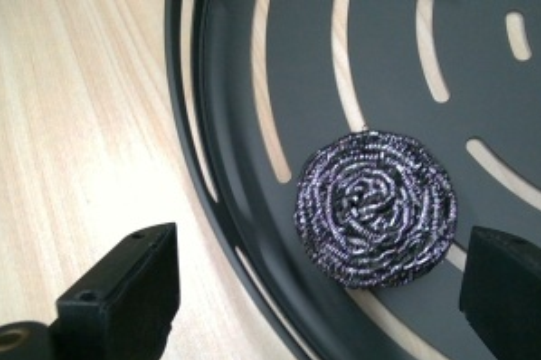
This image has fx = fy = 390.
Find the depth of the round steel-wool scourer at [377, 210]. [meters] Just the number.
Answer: 0.130
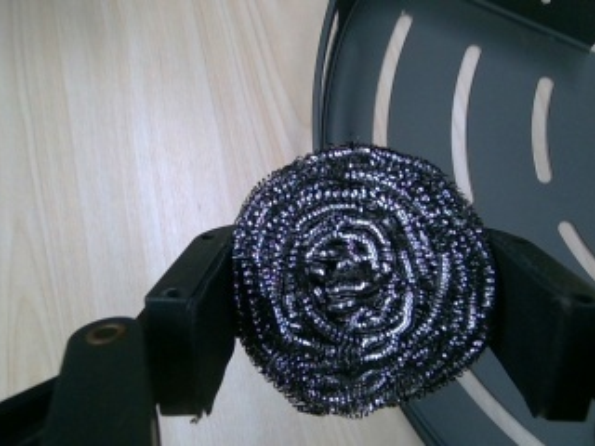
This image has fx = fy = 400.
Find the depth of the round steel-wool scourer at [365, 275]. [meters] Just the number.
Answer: 0.069
